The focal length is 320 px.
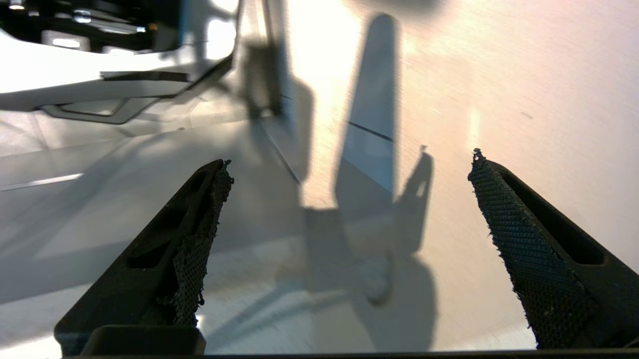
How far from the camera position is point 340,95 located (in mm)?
142

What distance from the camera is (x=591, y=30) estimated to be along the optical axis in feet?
0.528

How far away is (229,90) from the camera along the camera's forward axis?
2.872 ft

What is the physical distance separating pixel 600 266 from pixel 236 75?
0.908 meters

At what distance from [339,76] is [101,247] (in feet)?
0.836

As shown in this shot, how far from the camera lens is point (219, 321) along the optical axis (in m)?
0.165

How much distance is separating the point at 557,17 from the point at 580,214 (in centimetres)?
12.3

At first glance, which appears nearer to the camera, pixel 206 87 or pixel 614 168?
pixel 614 168

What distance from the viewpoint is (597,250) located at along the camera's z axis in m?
0.072

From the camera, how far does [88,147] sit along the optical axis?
0.748 meters

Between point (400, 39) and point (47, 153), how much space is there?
86.8cm

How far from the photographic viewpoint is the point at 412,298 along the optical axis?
191 mm

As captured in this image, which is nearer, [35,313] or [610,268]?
[610,268]

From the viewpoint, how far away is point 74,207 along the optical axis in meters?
0.370

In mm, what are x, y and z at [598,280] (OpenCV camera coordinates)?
(58, 21, 66)

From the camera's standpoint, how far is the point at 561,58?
0.531 feet

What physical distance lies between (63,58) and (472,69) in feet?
2.375

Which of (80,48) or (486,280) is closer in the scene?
(486,280)

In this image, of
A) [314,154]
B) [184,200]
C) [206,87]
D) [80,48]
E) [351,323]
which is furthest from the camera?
[206,87]

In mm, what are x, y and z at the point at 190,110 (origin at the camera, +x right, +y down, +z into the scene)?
(-346, -188, 856)

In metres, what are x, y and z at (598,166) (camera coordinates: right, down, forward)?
(0.170, -0.009, 0.193)

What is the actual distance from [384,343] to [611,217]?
6.79 inches

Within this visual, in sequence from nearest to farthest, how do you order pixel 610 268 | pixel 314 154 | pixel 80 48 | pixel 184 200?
pixel 610 268 < pixel 184 200 < pixel 314 154 < pixel 80 48
